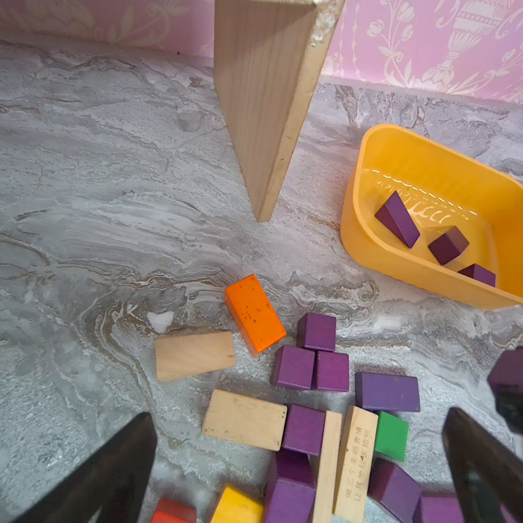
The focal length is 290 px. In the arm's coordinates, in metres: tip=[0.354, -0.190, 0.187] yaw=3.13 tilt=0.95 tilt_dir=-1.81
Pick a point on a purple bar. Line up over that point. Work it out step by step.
Purple bar: pixel (291, 485)
Where the gripper would land: (242, 414)
Offset right in the picture ≈ 0.036 m
Offset up in the picture ≈ -0.043 m
Picture right, in the arm's axes = (cos(yaw), sin(yaw)) = (cos(3.13), sin(3.13)) = (-1.000, 0.012)
Picture up, in the arm's axes = (-sin(yaw), cos(yaw)) = (-0.012, -1.000)
Move = offset right × picture right + offset up × picture up = 0.036 × (-1.000, 0.012) + (-0.043) × (-0.012, -1.000) = (-0.035, 0.043) m
Goal = tip + move = (0.354, -0.190) + (-0.035, 0.043) = (0.319, -0.147) m
Length of the move = √((-0.035)² + 0.043²) = 0.055 m
Lined up to begin with (within 0.02 m)? 0.055 ≥ 0.02, so no
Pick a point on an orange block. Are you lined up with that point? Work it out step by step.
Orange block: pixel (262, 329)
Where the gripper would land: (242, 414)
Offset right in the picture ≈ 0.011 m
Offset up in the picture ≈ 0.061 m
Picture right, in the arm's axes = (cos(yaw), sin(yaw)) = (cos(3.13), sin(3.13)) = (-1.000, 0.012)
Picture up, in the arm's axes = (-sin(yaw), cos(yaw)) = (-0.012, -1.000)
Move = offset right × picture right + offset up × picture up = 0.011 × (-1.000, 0.012) + 0.061 × (-0.012, -1.000) = (-0.012, -0.061) m
Goal = tip + move = (0.354, -0.190) + (-0.012, -0.061) = (0.342, -0.251) m
Length of the move = √((-0.012)² + (-0.061)²) = 0.062 m
Lined up (within 0.02 m)? 0.062 ≥ 0.02, so no
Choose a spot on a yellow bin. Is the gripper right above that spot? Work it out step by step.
Yellow bin: pixel (450, 189)
Where the gripper would land: (242, 414)
Offset right in the picture ≈ 0.258 m
Offset up in the picture ≈ 0.251 m
Picture right, in the arm's axes = (cos(yaw), sin(yaw)) = (cos(3.13), sin(3.13)) = (-1.000, 0.012)
Picture up, in the arm's axes = (-sin(yaw), cos(yaw)) = (-0.012, -1.000)
Move = offset right × picture right + offset up × picture up = 0.258 × (-1.000, 0.012) + 0.251 × (-0.012, -1.000) = (-0.261, -0.248) m
Goal = tip + move = (0.354, -0.190) + (-0.261, -0.248) = (0.093, -0.438) m
Length of the move = √((-0.261)² + (-0.248)²) = 0.360 m
Lined up (within 0.02 m)? 0.360 ≥ 0.02, so no
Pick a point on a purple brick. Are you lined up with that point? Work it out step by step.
Purple brick: pixel (392, 213)
Where the gripper would land: (242, 414)
Offset right in the picture ≈ 0.162 m
Offset up in the picture ≈ 0.199 m
Picture right, in the arm's axes = (cos(yaw), sin(yaw)) = (cos(3.13), sin(3.13)) = (-1.000, 0.012)
Picture up, in the arm's axes = (-sin(yaw), cos(yaw)) = (-0.012, -1.000)
Move = offset right × picture right + offset up × picture up = 0.162 × (-1.000, 0.012) + 0.199 × (-0.012, -1.000) = (-0.164, -0.197) m
Goal = tip + move = (0.354, -0.190) + (-0.164, -0.197) = (0.190, -0.387) m
Length of the move = √((-0.164)² + (-0.197)²) = 0.256 m
Lined up (within 0.02 m)? 0.256 ≥ 0.02, so no
